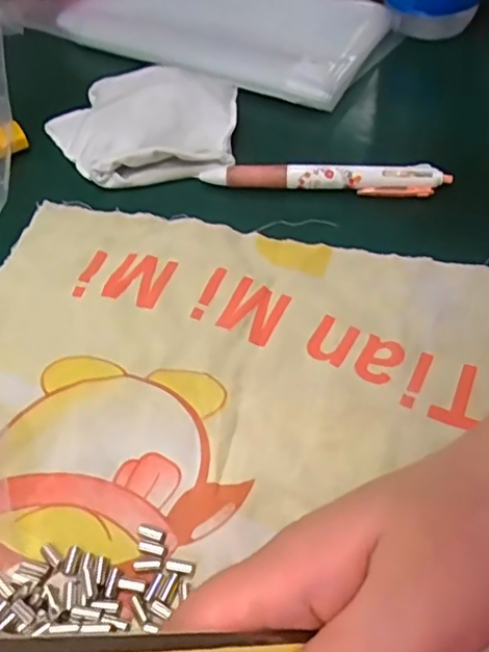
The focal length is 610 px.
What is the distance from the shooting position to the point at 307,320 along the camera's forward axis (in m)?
0.30

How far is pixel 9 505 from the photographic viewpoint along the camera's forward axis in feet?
0.81

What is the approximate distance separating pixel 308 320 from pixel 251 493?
9.3 centimetres

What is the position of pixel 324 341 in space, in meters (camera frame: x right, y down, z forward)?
(0.038, 0.008, 0.291)

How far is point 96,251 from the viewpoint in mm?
331

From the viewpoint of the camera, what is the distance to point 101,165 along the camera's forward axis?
35.7 centimetres

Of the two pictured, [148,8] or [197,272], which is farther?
[148,8]

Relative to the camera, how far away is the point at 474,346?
0.932 ft

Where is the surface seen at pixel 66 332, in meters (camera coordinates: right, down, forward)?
(-0.086, 0.003, 0.299)

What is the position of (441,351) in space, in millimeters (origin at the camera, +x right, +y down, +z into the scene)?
(93, 12, 284)

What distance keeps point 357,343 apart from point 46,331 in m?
0.15

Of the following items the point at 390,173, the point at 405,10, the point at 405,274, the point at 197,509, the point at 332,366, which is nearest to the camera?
the point at 197,509

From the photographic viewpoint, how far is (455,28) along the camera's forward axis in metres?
0.45

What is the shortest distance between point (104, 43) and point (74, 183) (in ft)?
0.51

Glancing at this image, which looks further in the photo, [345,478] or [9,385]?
[9,385]

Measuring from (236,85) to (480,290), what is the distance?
8.17 inches

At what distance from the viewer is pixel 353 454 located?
0.837ft

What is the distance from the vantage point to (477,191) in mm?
356

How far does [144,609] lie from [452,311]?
0.19 m

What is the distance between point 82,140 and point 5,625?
271 mm

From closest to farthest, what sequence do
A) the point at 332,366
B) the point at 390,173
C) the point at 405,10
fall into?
1. the point at 332,366
2. the point at 390,173
3. the point at 405,10

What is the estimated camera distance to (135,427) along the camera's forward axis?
0.27 m

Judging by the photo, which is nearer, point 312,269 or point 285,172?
point 312,269
